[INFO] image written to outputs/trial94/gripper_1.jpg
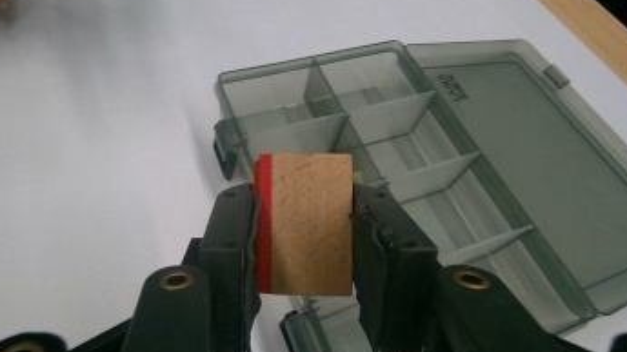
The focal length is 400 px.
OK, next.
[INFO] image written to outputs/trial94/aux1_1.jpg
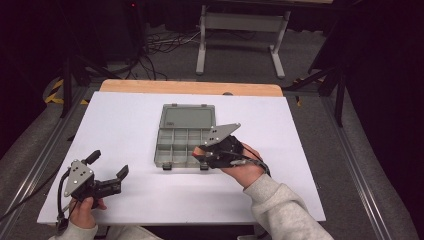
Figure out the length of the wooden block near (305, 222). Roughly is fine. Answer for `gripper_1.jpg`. 3 centimetres
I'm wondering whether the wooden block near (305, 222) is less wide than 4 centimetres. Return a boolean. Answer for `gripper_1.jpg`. true
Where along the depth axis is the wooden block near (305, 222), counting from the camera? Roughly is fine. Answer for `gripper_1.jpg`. 8 centimetres
